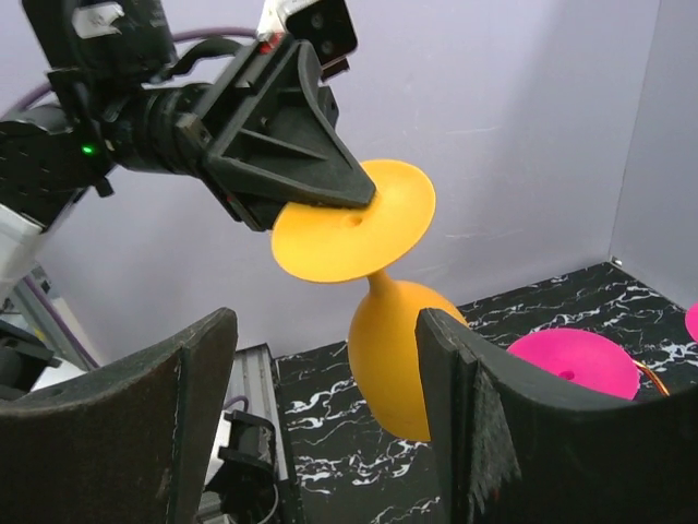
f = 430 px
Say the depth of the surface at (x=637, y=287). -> Roughly 80.6 cm.
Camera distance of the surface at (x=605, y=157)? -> That's 78.6 cm.
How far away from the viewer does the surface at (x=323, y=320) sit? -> 81.7 cm from the camera.
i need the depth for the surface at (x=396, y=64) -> Close to 61.8 cm.
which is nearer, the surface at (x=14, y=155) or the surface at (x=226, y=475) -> It's the surface at (x=14, y=155).
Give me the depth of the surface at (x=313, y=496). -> That's 55.6 cm.
